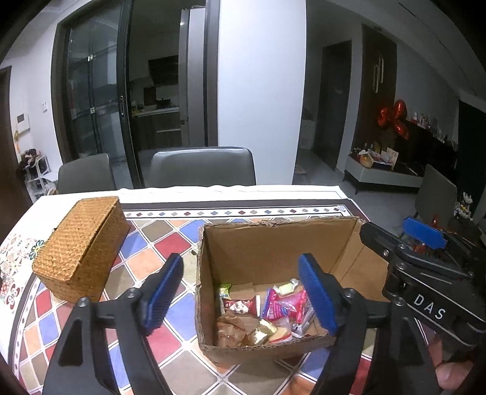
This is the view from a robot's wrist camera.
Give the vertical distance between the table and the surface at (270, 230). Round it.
5 in
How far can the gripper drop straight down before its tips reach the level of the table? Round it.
8 in
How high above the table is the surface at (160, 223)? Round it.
0 in
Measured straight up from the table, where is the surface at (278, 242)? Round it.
5 in
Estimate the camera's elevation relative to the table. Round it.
12 in
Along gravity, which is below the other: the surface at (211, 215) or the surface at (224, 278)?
the surface at (211, 215)
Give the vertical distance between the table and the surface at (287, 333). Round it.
1 in
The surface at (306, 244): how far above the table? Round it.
4 in
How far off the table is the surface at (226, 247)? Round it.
4 in
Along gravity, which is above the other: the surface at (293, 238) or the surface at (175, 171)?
the surface at (293, 238)
